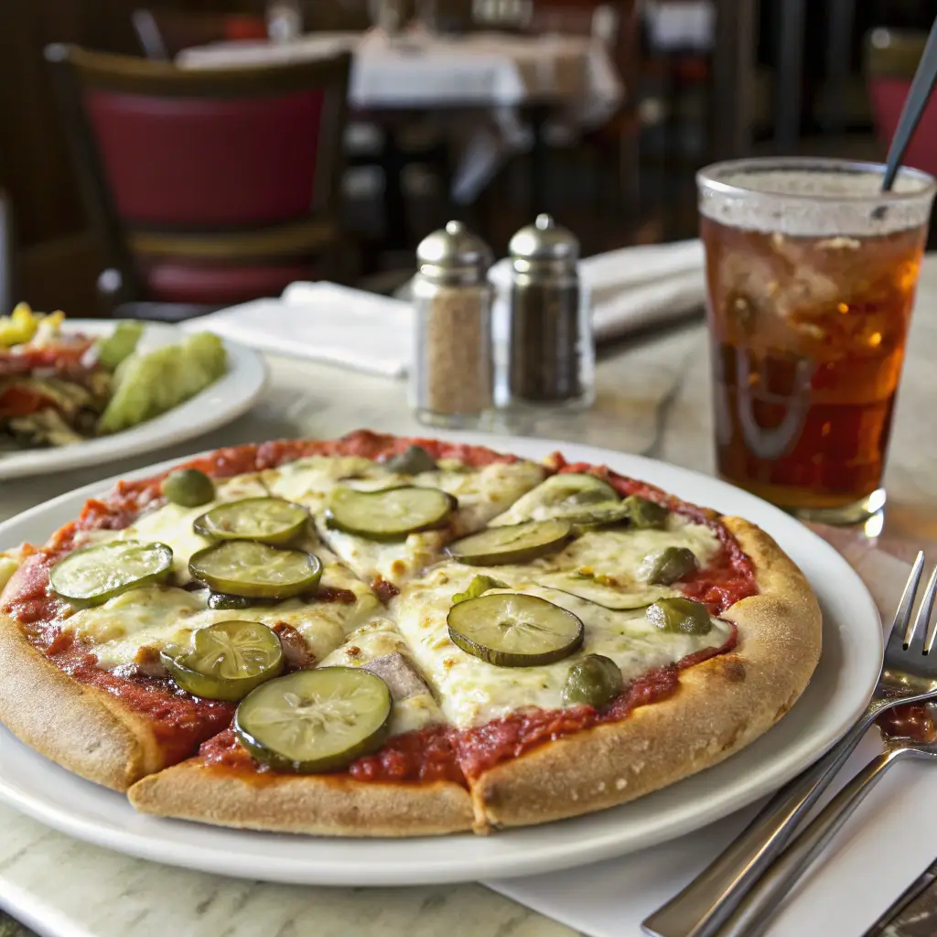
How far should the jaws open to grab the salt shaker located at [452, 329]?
In reality, the salt shaker located at [452, 329] is 3.4 cm wide.
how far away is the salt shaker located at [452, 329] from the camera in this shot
In this image, the depth of the salt shaker located at [452, 329] is roughly 82.5 cm.
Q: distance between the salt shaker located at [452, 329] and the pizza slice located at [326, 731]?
Taking depth into account, the salt shaker located at [452, 329] and the pizza slice located at [326, 731] are 35.0 cm apart.
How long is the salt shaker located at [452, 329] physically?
At full length, the salt shaker located at [452, 329] measures close to 9.4 cm.
